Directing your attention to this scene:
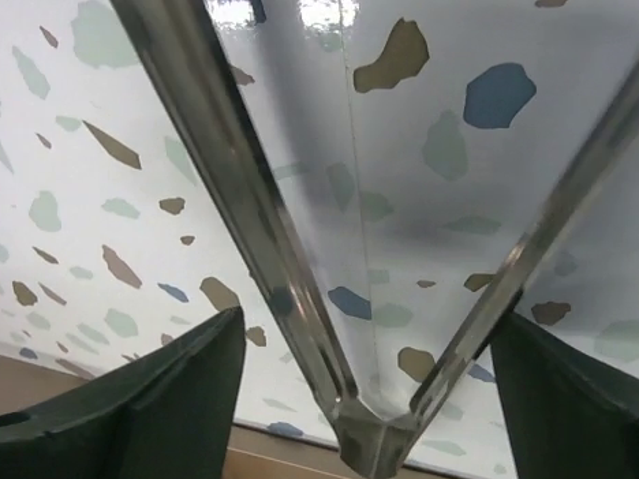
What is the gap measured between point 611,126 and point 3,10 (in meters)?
0.141

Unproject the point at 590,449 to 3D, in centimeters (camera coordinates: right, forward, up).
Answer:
(4.2, 7.9, -3.3)

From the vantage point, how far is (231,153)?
4.57 inches

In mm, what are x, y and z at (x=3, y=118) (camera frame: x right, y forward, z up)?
(-92, 167, 35)

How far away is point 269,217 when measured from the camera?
0.132m

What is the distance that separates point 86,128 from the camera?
0.156 m

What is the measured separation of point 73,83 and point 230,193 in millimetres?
58

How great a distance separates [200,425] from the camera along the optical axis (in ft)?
0.369

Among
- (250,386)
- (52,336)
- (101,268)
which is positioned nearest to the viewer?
(101,268)

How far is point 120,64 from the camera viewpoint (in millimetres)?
135

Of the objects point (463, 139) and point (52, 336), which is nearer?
point (463, 139)

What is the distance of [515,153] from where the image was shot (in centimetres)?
10.9

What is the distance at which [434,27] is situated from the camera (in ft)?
0.322

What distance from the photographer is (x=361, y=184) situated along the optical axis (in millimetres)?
129

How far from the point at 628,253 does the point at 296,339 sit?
0.305 feet

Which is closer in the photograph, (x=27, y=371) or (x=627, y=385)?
(x=627, y=385)

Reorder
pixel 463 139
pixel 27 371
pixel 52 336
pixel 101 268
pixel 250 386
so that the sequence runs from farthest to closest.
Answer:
pixel 27 371 → pixel 52 336 → pixel 250 386 → pixel 101 268 → pixel 463 139

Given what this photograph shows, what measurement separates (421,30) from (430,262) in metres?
0.061

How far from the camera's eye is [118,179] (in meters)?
0.166

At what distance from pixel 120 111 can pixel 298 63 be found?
5.7 cm

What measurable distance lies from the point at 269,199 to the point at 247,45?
3.5 centimetres

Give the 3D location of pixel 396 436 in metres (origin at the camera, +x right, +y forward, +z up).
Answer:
(0.027, 0.186, -0.070)
